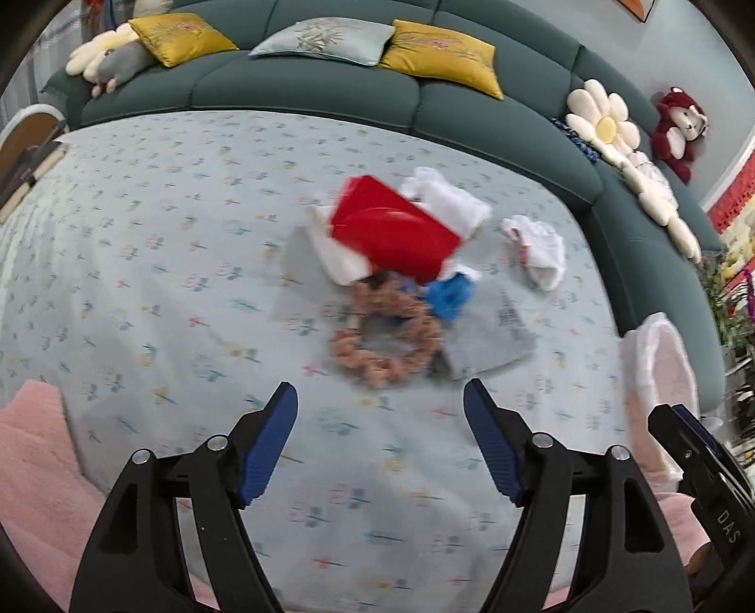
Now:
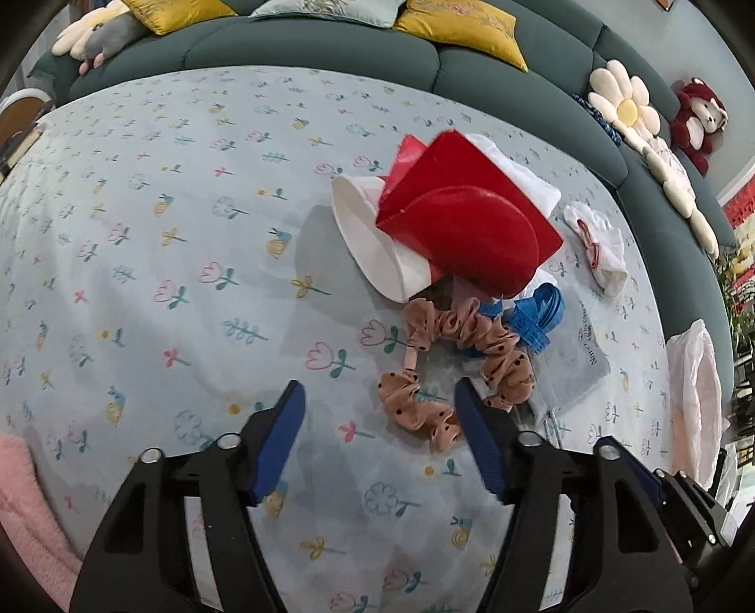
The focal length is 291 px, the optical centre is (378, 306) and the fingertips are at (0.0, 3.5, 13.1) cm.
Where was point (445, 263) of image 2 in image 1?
[376, 260]
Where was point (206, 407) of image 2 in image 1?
[215, 352]
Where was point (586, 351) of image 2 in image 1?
[509, 329]
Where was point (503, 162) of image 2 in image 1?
[440, 188]
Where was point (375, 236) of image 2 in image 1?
[332, 244]
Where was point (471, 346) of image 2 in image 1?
[394, 314]
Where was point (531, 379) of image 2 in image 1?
[437, 335]
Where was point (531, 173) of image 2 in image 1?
[467, 194]
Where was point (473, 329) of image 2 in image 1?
[392, 300]
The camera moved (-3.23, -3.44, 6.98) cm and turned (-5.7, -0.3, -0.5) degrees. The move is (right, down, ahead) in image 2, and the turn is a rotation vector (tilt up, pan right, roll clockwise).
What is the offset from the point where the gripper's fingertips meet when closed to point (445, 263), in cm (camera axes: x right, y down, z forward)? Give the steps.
Same point in image 1: (376, 260)
Lens distortion: small
With the camera's turn undone = (376, 260) rotated by (5.7, 0.3, 0.5) degrees = (378, 230)
Parallax in x = 378 - 445 = -67 px
Pixels from centre = 378 - 378 = 0 px
Depth = (focal length · move right - pixels from centre · move ahead) / parallax = (291 · (-3.23) - 0 · 6.98) / (-67) = (-939.93 - 0) / (-67) = -939.93 / (-67) = 14.0 cm
Right of the camera = (x - centre x) · depth / focal length = (445 - 378) · 14.0 / 291 = 3.2 cm
Down from the camera = (y - centre y) · depth / focal length = (263 - 306) · 14.0 / 291 = -2.1 cm
From the fingertips = (right, down, depth) - fingertips = (3.2, -2.1, 14.0) - (0.0, 3.5, 13.1) = (3.2, -5.6, 0.9) cm
Between the fingers? no
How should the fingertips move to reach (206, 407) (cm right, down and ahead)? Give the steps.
Same point in image 1: (215, 352)
Lens distortion: too large to triangulate
Depth ≈ 11.5 cm
Right of the camera ≈ -8.2 cm
Down from the camera ≈ 4.8 cm
From the fingertips = (right, down, depth) - fingertips = (-8.2, 4.8, 11.5) - (0.0, 3.5, 13.1) = (-8.2, 1.3, -1.6) cm
Between the fingers? no
